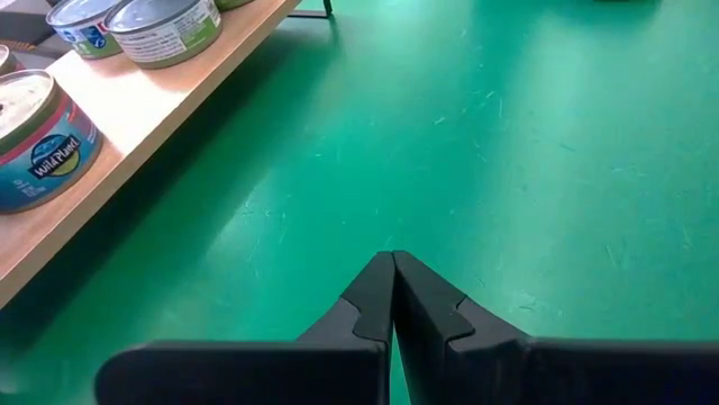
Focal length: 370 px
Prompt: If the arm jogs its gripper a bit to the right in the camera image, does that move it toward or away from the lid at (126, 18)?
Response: Away from.

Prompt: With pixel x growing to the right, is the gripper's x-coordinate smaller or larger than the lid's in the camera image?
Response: Larger.

